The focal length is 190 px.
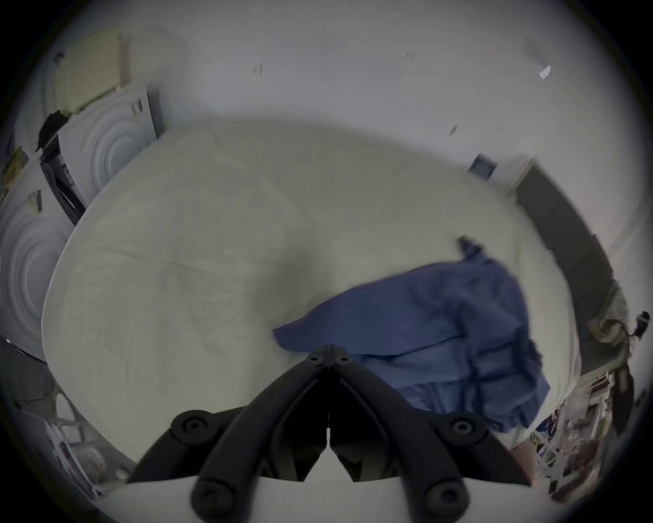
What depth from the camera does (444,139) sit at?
0.750 meters

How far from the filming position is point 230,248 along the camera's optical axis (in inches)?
11.85

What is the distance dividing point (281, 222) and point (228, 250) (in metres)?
0.108

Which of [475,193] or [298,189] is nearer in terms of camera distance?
[298,189]

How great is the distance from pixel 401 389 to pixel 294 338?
0.528ft

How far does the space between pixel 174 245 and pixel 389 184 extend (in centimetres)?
52.5

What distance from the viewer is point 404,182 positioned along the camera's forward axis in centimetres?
51.0

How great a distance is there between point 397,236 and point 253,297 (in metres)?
0.292

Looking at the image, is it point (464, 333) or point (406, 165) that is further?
point (406, 165)

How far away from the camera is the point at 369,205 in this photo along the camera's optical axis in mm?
413

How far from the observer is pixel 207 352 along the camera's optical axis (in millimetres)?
213

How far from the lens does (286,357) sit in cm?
23.2

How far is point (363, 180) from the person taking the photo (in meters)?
0.468

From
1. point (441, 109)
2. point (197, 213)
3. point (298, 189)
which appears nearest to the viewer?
point (197, 213)

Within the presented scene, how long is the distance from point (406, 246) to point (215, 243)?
35.7 centimetres

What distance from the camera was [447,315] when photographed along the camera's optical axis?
0.961ft

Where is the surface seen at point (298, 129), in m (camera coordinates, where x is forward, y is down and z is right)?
(0.620, -0.501, -0.108)

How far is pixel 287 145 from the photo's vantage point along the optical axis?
52.5 cm

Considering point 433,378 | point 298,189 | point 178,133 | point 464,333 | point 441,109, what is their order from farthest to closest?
point 441,109, point 178,133, point 298,189, point 464,333, point 433,378

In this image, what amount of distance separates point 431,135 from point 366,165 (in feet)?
1.931

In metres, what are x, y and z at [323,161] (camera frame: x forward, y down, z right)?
(0.491, -0.277, -0.009)

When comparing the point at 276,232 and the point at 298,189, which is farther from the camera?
the point at 298,189

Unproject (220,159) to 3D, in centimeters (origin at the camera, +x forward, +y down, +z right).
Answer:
(43.6, -28.5, -29.4)
